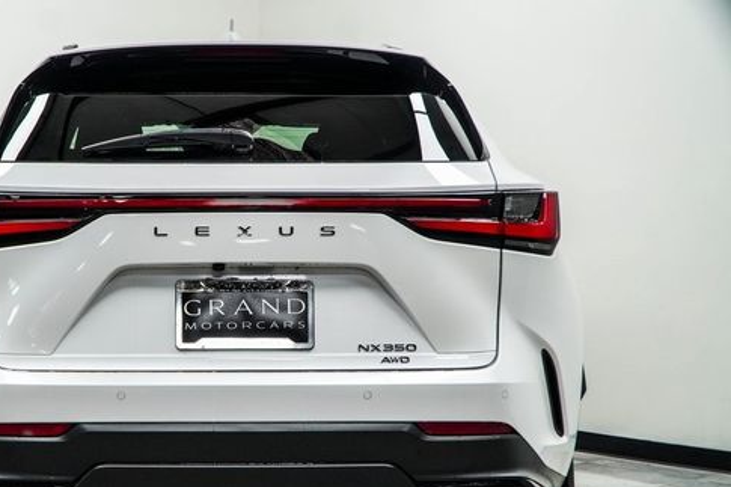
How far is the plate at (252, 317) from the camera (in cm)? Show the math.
Edge pixels: (175, 313), (314, 312)
Actual span: about 31.3 cm
Span in the image = sqrt((314 - 175)^2 + (313 - 312)^2) = 139 px
Focal length: about 1210 px
Depth = focal length * actual span / span in the image = 1210 * 31.3 / 139 = 272.5 cm
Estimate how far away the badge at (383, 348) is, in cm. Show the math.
Edge pixels: (357, 347), (417, 347)
Actual span: about 13.5 cm
Span in the image = 417 - 357 = 60 px
Depth = focal length * actual span / span in the image = 1210 * 13.5 / 60 = 272.2 cm
